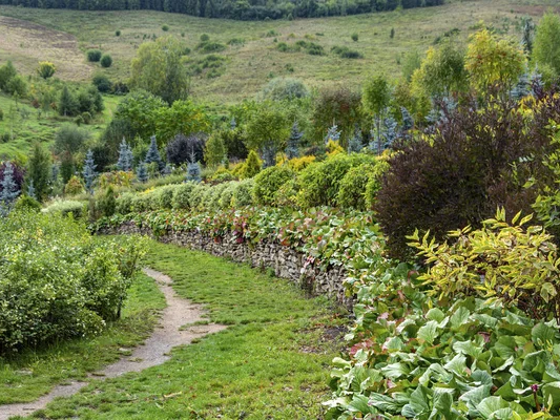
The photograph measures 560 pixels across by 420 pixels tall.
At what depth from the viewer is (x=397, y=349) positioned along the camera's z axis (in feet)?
12.3

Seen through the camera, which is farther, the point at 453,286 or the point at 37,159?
the point at 37,159

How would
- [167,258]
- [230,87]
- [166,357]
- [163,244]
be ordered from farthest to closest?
[230,87] → [163,244] → [167,258] → [166,357]

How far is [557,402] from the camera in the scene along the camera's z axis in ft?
8.51

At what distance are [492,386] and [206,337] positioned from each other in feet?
20.1

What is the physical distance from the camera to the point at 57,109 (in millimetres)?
65572

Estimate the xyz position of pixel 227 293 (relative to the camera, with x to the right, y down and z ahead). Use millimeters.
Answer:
(-1070, 1701, 11706)

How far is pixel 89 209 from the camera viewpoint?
27505mm

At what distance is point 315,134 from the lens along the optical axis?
120 feet

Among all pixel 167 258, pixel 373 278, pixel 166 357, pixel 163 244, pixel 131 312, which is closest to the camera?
pixel 373 278

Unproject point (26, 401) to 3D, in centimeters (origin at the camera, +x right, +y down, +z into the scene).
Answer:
(-258, 195, 584)

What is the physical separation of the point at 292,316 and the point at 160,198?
50.2 ft

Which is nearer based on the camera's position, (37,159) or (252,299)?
(252,299)

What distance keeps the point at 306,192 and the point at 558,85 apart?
7.20 m

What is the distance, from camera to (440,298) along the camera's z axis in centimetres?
416

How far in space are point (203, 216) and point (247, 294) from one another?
7.05m

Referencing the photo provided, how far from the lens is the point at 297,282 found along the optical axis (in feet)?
36.7

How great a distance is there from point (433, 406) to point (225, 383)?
3831mm

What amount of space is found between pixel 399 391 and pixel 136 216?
21713mm

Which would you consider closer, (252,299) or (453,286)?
(453,286)

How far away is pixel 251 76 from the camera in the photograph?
78.4m

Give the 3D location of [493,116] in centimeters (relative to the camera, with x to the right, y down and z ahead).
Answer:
(228, -101, 617)

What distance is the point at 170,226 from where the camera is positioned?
2037 cm
